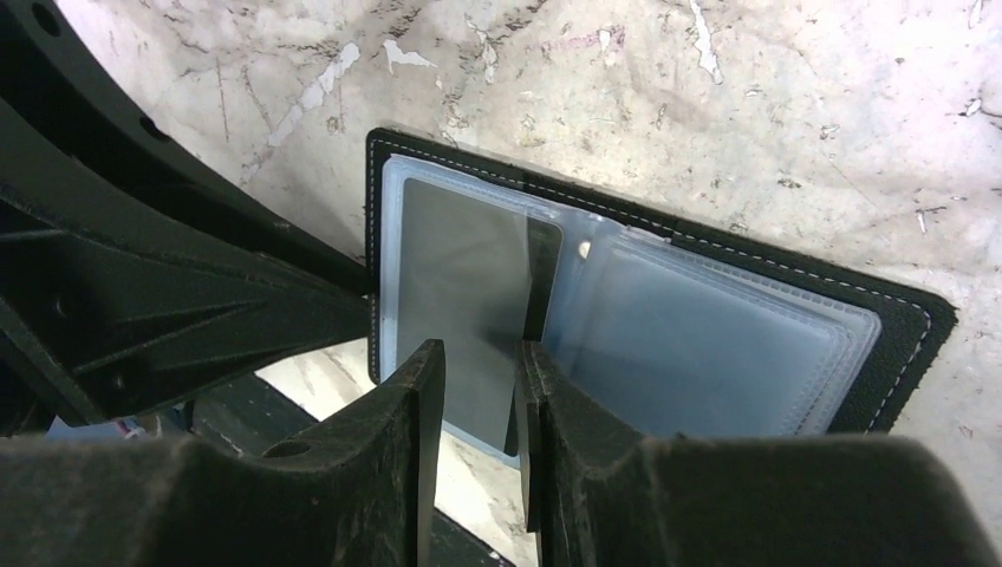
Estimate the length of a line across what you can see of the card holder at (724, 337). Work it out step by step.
Real size ≈ 15.3 cm
Edges: (370, 271), (885, 429)
Size in the image = √((885 - 370)² + (429 - 271)²) = 539 px
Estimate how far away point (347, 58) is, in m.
0.165
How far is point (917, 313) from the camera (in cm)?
10.4
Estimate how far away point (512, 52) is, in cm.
13.5
